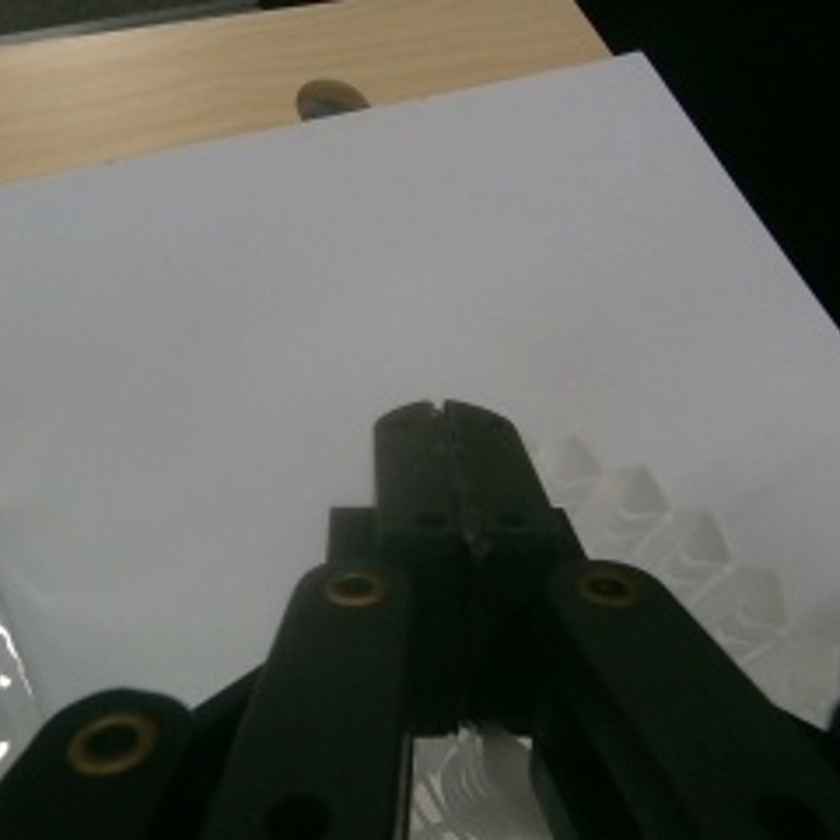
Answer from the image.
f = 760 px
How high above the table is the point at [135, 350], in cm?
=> 2.6 centimetres
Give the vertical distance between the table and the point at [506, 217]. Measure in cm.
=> 2.8 centimetres
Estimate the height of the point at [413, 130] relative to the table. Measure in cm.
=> 2.4 centimetres
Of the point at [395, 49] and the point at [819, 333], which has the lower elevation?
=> the point at [395, 49]
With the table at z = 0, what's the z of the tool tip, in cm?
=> 26.6 centimetres
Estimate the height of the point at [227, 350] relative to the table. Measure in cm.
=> 2.7 centimetres
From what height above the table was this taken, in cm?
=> 36.6 centimetres
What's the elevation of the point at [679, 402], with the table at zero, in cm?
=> 3.4 centimetres
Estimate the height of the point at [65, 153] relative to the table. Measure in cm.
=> 0.0 centimetres
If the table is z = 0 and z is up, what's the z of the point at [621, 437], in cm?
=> 3.4 centimetres
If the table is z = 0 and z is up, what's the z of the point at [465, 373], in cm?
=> 3.0 centimetres
